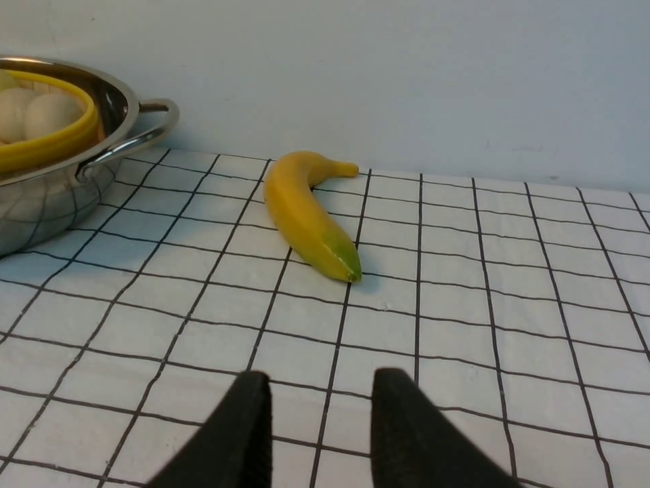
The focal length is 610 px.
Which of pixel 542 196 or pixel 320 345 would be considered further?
pixel 542 196

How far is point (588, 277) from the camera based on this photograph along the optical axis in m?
0.467

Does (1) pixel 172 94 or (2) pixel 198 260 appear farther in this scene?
(1) pixel 172 94

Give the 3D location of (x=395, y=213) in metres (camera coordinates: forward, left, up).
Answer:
(0.528, -0.060, 0.026)

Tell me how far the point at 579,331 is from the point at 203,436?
0.374m

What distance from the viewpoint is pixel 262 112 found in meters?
0.578

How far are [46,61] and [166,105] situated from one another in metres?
0.158

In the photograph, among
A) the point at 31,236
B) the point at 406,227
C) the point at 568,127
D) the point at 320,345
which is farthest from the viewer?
the point at 568,127

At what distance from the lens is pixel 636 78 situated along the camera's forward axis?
21.02 inches

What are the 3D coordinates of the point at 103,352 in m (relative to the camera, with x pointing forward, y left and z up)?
(0.358, 0.131, -0.064)

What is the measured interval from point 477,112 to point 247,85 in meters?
0.210

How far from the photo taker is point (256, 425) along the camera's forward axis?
0.093 m

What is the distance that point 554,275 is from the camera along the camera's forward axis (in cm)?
46.7

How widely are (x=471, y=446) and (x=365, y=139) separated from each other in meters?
0.515

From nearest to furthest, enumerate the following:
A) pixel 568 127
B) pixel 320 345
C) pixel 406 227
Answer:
1. pixel 320 345
2. pixel 406 227
3. pixel 568 127

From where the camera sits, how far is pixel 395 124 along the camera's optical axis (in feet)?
1.881

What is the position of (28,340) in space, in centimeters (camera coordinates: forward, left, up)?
(36.1, 17.7, -5.8)

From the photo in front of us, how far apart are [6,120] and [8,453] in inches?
11.13

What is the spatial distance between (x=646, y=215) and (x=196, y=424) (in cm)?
44.3

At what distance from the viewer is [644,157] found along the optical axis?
574 mm

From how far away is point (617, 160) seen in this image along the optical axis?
0.578 metres

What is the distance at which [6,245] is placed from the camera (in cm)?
41.5

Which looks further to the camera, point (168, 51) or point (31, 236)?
point (168, 51)
